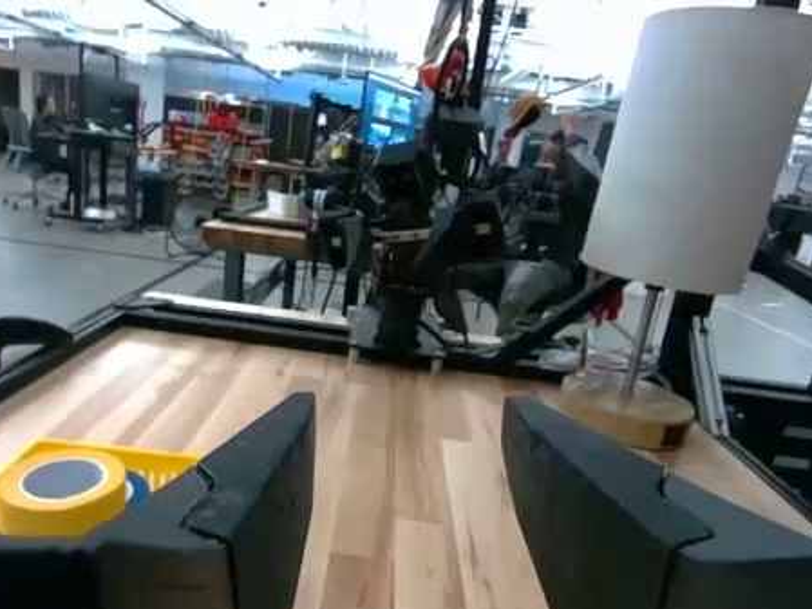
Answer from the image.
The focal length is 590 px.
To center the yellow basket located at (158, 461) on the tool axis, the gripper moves 139mm left and 149mm down.
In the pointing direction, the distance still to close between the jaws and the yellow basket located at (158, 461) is 222mm.
